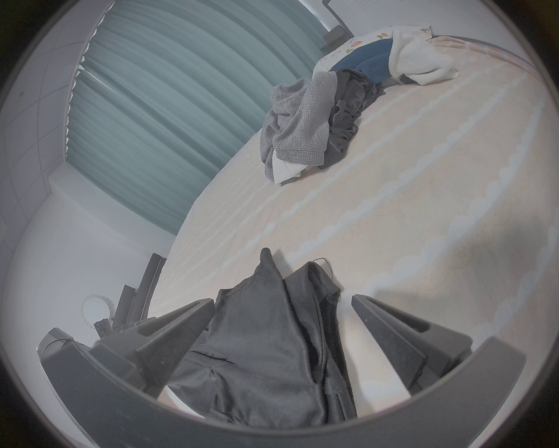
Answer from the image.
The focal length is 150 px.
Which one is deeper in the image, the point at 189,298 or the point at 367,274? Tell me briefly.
The point at 189,298 is more distant.
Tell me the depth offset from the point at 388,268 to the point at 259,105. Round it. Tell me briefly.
Around 40in deeper.
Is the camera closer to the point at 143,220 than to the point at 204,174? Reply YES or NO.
NO
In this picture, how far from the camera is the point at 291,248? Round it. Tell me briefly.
That's 8in.
